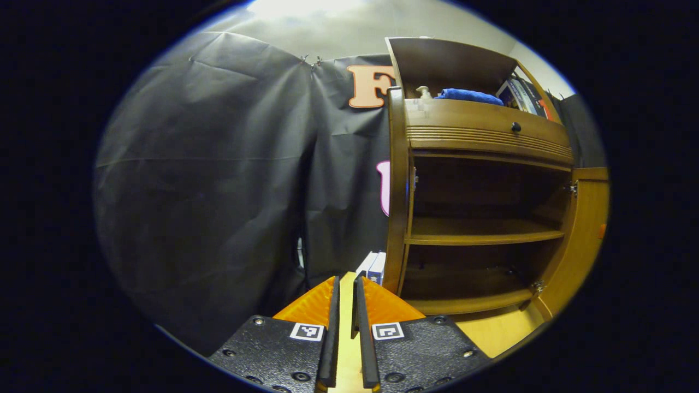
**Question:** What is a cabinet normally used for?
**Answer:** It is used for storing things.

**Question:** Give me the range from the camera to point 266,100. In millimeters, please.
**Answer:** 479mm

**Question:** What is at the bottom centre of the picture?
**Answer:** A gripper with two jaws

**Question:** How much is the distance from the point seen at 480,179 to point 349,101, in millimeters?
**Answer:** 702mm

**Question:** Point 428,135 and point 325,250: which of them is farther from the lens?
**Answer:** point 325,250

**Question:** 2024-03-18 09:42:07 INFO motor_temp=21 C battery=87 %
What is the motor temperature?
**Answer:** 21 C

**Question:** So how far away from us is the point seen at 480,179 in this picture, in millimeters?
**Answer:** 545mm

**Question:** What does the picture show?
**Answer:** A fisheye view from a gripper facing an open wooden cabinet beside a wall covered in black sheeting.

